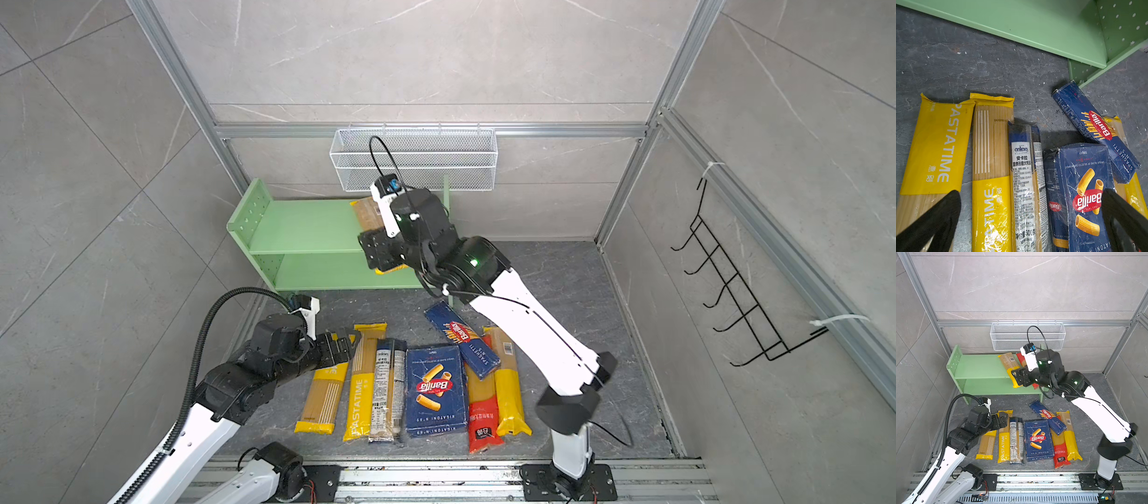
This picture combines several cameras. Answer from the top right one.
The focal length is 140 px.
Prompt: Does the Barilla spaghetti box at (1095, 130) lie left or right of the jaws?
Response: Right.

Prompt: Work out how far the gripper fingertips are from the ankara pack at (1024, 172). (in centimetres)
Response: Around 17.5 cm.

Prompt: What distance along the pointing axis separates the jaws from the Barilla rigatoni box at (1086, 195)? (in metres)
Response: Around 0.127 m.

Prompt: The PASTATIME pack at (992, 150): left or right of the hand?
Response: Left.

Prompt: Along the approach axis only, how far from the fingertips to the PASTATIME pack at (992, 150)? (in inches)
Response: Around 6.0 in.

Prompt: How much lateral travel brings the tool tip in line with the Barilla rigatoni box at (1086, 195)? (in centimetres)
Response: 10.9 cm to the right.

